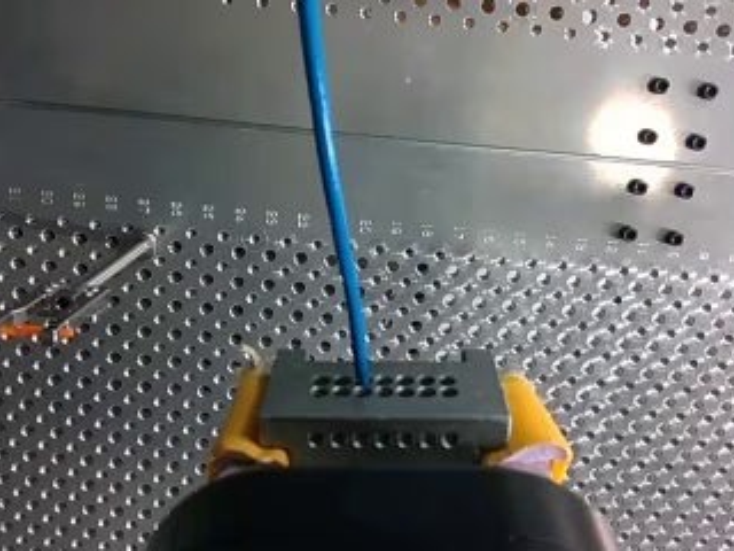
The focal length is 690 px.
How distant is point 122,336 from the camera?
46.3 centimetres

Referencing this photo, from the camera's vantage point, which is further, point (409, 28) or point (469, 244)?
point (469, 244)

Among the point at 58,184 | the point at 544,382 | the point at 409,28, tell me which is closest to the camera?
the point at 409,28

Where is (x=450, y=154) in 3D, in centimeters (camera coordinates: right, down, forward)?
(5.2, -7.5, 42.9)

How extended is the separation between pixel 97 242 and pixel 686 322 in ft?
1.281

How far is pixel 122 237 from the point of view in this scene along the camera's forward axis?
17.51 inches

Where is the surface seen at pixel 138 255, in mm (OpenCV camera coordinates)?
(-139, -12, 424)

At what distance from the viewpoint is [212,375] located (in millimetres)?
471

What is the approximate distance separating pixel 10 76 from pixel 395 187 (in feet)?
0.783

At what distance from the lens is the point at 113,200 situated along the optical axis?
17.25 inches

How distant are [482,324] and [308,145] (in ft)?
0.536

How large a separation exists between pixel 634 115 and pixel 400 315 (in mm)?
190

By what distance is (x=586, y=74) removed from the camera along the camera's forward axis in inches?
16.37

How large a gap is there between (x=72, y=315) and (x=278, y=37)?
8.07 inches

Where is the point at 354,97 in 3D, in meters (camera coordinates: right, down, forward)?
(-0.008, -0.107, 0.420)

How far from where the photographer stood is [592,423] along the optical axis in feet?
1.575

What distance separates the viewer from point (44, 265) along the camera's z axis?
45.0 cm

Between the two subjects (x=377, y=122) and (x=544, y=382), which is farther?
(x=544, y=382)

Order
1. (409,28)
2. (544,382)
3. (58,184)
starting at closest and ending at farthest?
(409,28) → (58,184) → (544,382)

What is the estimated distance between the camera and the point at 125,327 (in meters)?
0.461

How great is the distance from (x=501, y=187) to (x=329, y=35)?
0.138 m

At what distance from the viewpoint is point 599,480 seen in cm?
49.3
